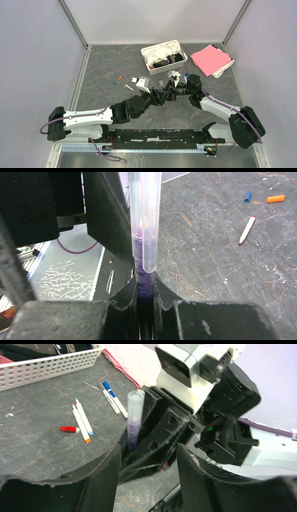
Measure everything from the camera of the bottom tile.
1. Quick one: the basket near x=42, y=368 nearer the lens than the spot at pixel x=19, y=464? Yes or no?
No.
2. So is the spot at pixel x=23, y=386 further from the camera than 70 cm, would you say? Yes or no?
No.
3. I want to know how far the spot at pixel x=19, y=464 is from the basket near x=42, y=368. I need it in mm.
210 mm.
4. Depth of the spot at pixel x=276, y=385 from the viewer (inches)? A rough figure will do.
20 in.
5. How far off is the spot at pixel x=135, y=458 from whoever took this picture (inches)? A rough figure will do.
6 in.
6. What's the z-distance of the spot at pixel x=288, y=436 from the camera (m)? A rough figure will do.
0.23 m.
